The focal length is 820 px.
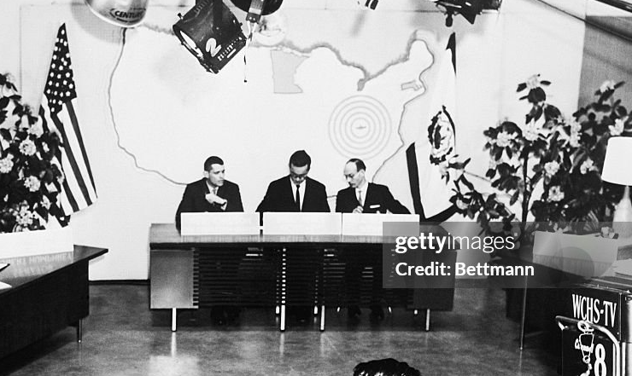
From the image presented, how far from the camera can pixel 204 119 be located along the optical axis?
27.1 ft

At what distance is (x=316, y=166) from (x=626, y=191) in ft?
9.72

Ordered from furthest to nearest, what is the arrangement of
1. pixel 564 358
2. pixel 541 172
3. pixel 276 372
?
1. pixel 541 172
2. pixel 276 372
3. pixel 564 358

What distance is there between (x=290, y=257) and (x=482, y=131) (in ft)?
9.25

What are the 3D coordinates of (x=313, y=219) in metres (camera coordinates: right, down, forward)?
(-0.03, 0.27, 7.04)

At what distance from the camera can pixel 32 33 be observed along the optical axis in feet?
26.2

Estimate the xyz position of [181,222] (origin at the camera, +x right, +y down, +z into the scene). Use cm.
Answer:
(-114, 30, 696)

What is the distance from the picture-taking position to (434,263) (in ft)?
23.1

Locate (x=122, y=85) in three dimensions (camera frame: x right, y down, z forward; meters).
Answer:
(-1.93, -1.02, 8.15)

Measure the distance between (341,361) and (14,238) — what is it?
2607 mm

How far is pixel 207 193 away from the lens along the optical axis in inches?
292

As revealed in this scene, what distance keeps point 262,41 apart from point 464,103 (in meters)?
2.17

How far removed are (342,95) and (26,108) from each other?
10.1 feet

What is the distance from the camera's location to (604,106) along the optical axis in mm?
7310

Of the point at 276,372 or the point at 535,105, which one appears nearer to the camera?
the point at 276,372

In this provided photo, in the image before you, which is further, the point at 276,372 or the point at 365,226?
the point at 365,226

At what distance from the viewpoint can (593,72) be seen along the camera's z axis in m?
8.45

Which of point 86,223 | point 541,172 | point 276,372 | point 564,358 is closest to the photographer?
point 564,358

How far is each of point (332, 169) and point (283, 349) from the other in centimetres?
251

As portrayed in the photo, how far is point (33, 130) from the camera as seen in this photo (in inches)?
289

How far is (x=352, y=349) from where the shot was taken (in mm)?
6509

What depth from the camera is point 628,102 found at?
8.36 metres
